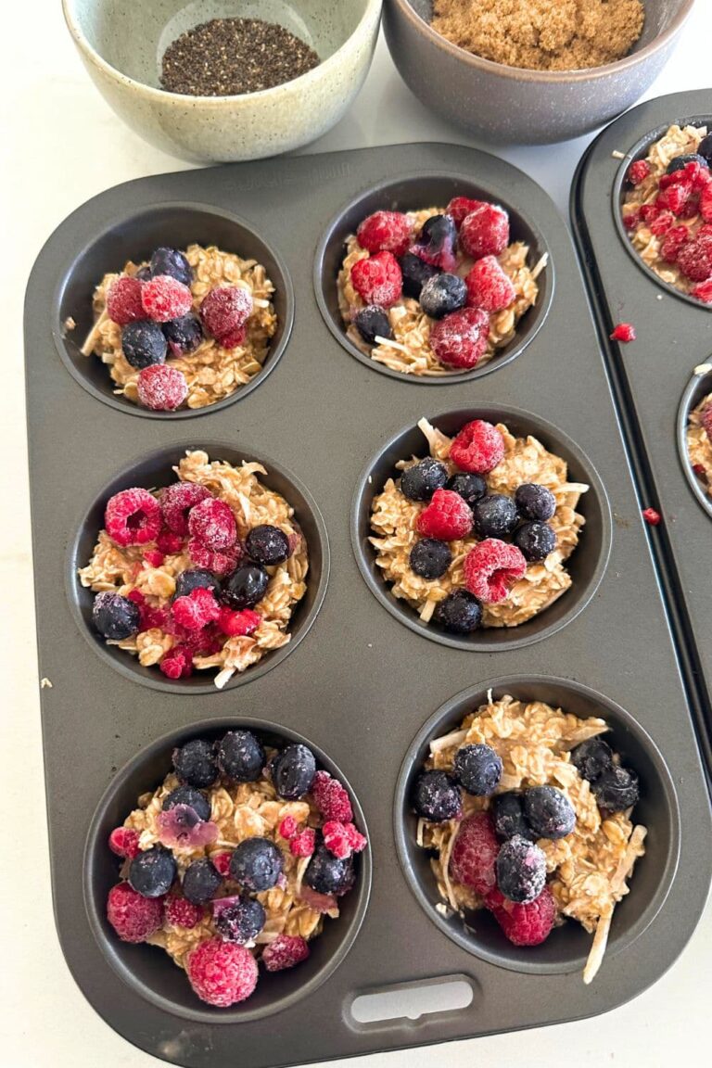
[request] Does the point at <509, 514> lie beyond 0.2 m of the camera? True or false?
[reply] True
